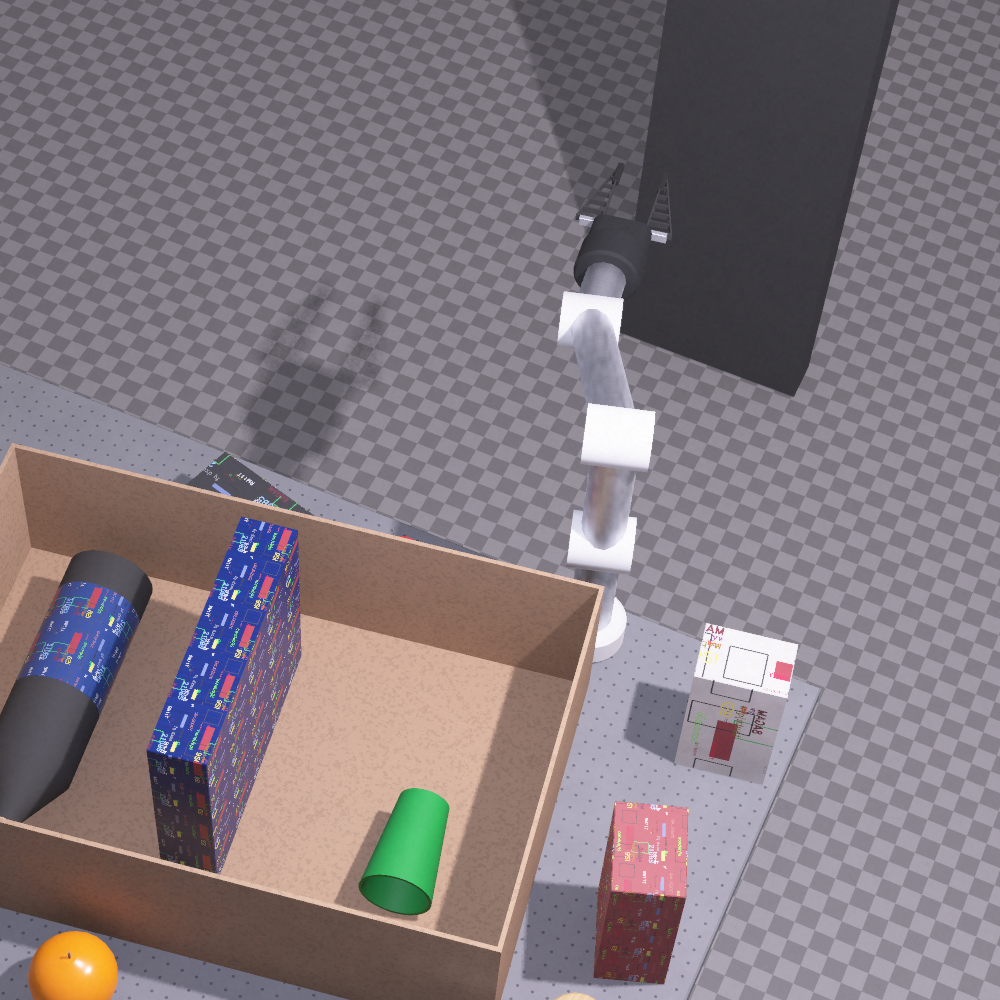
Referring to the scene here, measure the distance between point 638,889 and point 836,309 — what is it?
195.2 centimetres

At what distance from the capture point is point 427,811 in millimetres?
2242

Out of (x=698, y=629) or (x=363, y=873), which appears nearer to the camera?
(x=363, y=873)

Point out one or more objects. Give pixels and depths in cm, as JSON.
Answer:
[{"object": "cup", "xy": [407, 854], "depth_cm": 220.6}]

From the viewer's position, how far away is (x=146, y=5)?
166.12 inches

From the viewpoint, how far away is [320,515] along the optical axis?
252.4cm

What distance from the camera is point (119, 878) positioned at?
211.7 centimetres

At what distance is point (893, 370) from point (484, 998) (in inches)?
75.39

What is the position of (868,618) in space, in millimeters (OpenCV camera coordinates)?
(542, 174, 3506)

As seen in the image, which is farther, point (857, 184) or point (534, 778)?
point (857, 184)

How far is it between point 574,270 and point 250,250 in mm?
1455

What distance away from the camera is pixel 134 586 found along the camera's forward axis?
2.37 m

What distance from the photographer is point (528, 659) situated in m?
2.40

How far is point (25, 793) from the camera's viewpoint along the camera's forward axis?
7.301 ft

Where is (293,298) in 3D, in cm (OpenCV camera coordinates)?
(-33.1, -32.3, 382.1)

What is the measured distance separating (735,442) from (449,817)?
149.8 cm

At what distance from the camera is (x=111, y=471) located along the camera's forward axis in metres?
2.33

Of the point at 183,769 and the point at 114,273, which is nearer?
the point at 183,769
